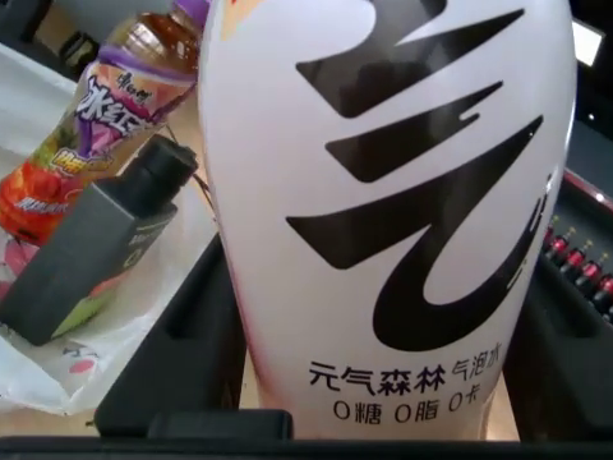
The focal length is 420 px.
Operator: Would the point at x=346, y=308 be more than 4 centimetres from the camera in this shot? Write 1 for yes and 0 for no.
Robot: 1
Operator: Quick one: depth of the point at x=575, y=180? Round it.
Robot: 170 centimetres
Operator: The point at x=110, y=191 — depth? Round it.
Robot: 25 centimetres
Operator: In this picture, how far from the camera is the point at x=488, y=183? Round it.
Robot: 6 centimetres
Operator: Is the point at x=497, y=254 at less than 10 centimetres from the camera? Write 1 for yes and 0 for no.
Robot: 1
